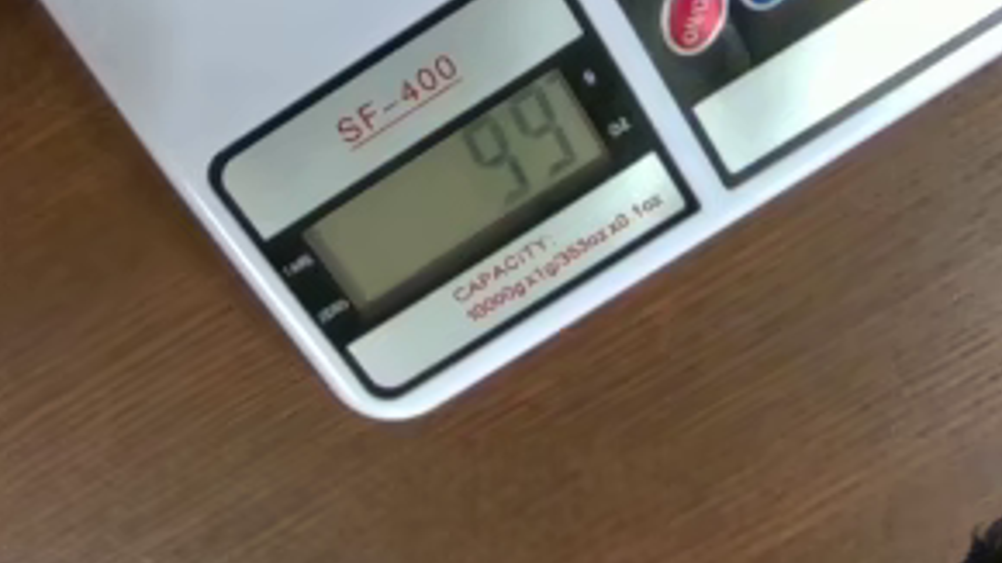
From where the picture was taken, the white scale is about 18.8cm away.
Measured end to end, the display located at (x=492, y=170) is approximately 5.2cm.
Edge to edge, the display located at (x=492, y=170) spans 1.7cm.
